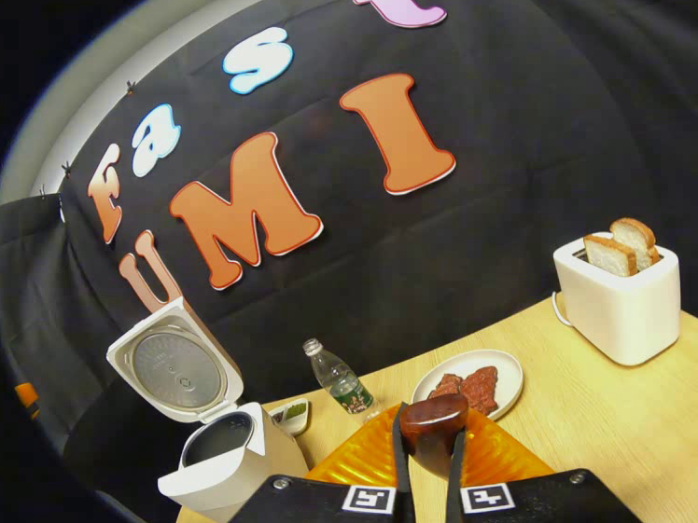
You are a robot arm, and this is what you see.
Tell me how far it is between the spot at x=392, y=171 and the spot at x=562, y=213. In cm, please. 38.6 centimetres.
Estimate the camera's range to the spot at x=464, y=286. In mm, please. 610 millimetres.
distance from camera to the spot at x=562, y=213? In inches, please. 20.6 inches.
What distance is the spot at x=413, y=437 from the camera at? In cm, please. 9.6 centimetres.
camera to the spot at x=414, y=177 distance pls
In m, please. 0.574 metres.
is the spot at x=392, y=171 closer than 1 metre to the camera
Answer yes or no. Yes.
